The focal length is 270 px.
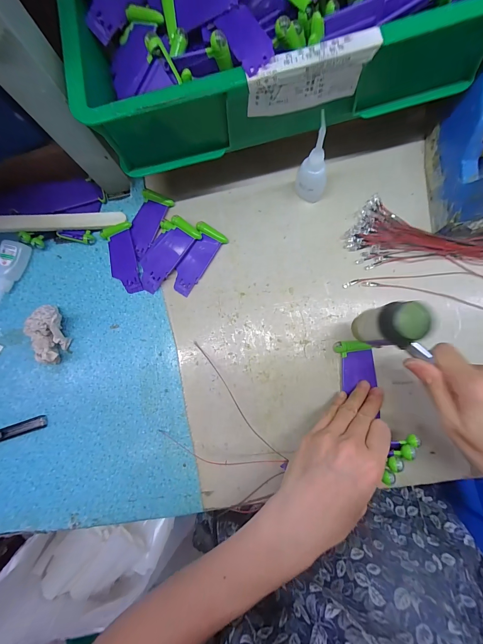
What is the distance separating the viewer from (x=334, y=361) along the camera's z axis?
31.0 centimetres

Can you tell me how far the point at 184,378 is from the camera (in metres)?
0.326

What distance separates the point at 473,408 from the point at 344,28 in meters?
0.317

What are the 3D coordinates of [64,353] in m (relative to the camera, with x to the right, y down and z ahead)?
(-0.221, 0.039, 0.338)

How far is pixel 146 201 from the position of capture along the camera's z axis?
0.351 metres

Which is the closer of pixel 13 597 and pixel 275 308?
pixel 275 308

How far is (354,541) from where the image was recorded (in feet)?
0.933

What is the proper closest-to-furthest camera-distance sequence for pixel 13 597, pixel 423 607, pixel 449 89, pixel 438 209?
pixel 423 607 → pixel 449 89 → pixel 438 209 → pixel 13 597

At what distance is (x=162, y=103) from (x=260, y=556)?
36.0cm

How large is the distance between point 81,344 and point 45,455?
0.137 m

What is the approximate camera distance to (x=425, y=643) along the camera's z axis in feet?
0.674

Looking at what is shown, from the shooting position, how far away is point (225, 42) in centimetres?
20.9

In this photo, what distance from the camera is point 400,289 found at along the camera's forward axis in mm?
311

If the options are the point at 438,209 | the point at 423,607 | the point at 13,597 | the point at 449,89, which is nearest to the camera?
the point at 423,607

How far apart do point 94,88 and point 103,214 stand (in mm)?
136

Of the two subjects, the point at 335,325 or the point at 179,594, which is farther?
the point at 335,325

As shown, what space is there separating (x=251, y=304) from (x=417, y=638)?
317 millimetres

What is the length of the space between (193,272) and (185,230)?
53 millimetres

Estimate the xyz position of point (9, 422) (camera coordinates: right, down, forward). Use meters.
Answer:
(-0.287, 0.125, 0.336)

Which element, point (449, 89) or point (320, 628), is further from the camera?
point (449, 89)

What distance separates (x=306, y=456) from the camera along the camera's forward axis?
9.31 inches

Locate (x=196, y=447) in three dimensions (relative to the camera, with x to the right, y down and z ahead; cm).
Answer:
(-5.1, 14.4, 31.2)

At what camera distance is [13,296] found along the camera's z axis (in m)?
0.357
